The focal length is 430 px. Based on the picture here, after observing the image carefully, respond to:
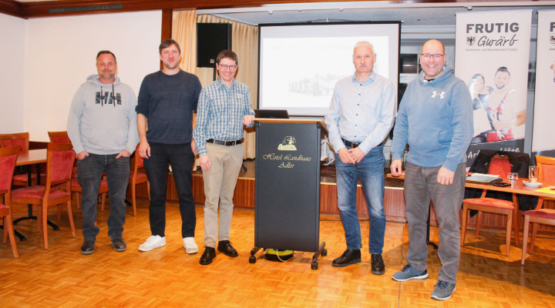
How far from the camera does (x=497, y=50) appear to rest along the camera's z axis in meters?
5.58

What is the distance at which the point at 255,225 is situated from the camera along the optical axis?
3.48 meters

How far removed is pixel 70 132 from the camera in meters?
3.60

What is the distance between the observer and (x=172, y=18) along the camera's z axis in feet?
20.5

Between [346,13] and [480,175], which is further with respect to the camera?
[346,13]

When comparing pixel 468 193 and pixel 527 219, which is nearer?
pixel 527 219

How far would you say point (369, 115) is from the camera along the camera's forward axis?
3.17 m

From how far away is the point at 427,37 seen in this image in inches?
331

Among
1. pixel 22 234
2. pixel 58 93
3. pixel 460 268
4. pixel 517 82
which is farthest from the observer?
pixel 58 93

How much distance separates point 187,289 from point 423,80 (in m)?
2.13

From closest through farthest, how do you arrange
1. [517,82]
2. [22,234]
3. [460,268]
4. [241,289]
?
[241,289] < [460,268] < [22,234] < [517,82]

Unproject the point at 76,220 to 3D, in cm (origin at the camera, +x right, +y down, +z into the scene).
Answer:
(-227, 75, 489)

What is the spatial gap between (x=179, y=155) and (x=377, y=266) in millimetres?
1809

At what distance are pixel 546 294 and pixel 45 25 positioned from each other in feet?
24.0

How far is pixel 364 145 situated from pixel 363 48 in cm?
70

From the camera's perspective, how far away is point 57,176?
4.02 metres

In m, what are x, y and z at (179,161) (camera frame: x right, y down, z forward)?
(-0.81, 0.06, 3.59)

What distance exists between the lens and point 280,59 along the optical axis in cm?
734

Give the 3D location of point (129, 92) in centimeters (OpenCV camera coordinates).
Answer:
(-130, -54, 378)

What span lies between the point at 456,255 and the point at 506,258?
1306 millimetres

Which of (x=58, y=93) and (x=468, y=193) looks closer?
(x=468, y=193)

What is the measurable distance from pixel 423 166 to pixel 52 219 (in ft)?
13.2

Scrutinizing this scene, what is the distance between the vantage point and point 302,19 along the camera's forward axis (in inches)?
302
